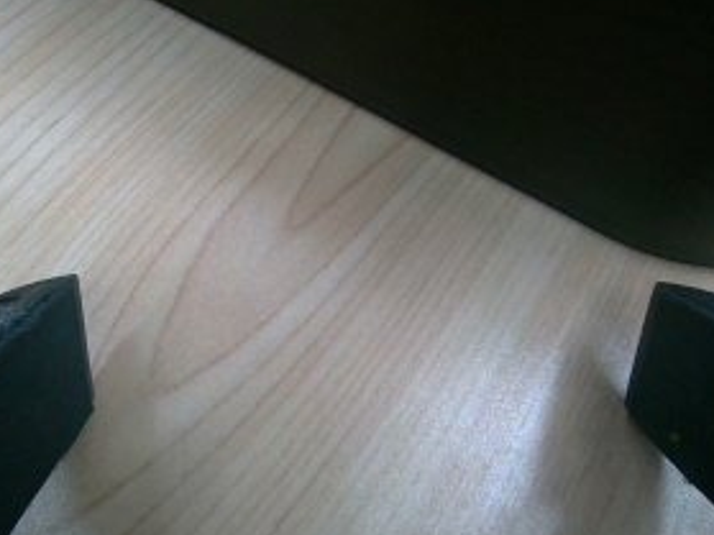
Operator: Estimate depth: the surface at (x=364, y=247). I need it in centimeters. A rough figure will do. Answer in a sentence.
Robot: By my estimate, the surface at (x=364, y=247) is 11 centimeters from the camera.
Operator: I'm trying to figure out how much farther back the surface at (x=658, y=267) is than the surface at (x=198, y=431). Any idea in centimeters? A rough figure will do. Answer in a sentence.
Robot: The surface at (x=658, y=267) sits deeper in the scene than the surface at (x=198, y=431), by 2 centimeters.
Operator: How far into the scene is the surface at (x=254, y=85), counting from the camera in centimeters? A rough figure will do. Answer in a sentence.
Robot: The surface at (x=254, y=85) has a depth from the camera of 12 centimeters.
